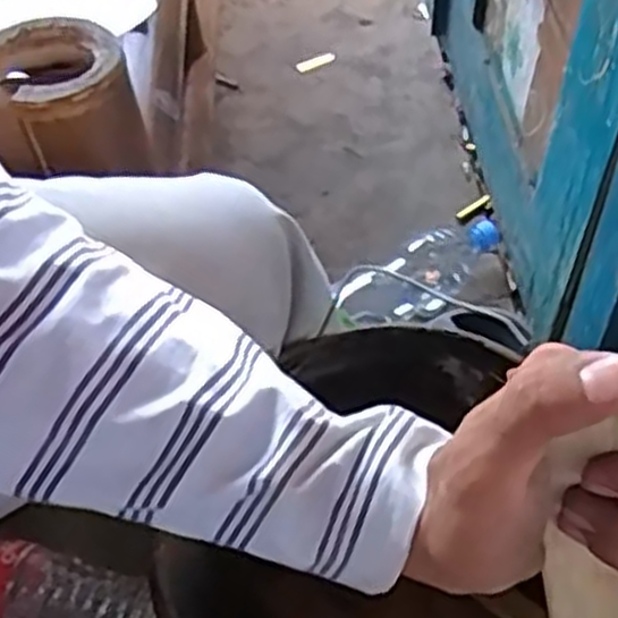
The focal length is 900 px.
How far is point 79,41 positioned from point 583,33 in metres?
0.41

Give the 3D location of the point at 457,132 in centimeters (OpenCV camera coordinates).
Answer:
(20.7, -24.5, 121.9)

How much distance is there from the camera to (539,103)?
36.11 inches

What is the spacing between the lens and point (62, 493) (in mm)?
350

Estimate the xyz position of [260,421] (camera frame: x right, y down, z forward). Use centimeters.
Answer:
(-1.6, 3.9, 32.6)

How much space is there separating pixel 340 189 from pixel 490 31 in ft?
0.91

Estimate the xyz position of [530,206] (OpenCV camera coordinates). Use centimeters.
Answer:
(23.9, -11.0, 94.5)

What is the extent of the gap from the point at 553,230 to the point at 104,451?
64.1 cm

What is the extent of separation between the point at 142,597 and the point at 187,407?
22.61 inches

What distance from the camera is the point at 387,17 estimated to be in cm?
136.8

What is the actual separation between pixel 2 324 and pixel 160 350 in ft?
0.18

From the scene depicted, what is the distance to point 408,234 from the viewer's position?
108.1 cm

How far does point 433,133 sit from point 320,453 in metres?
0.97

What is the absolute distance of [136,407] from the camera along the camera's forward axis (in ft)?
1.06

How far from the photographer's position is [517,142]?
0.99 metres

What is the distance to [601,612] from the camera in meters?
0.35

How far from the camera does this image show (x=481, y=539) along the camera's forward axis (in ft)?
0.92

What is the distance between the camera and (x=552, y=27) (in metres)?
0.84
